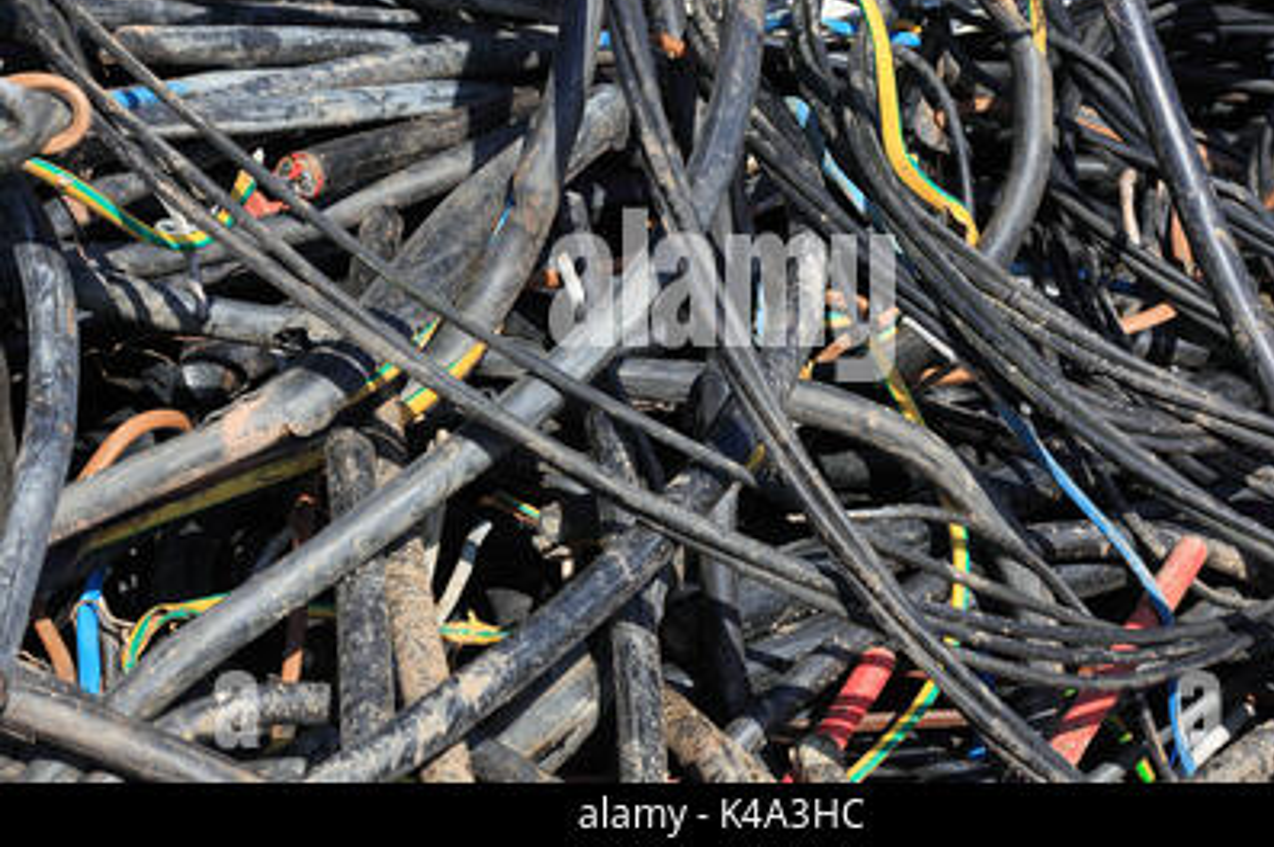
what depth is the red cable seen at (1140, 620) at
~1.81 meters
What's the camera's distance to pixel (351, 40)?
~2.03 meters
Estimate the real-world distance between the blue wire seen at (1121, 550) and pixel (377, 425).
~0.59 meters
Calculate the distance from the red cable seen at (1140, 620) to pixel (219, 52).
~0.91 meters
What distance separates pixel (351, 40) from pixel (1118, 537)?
~0.80 meters
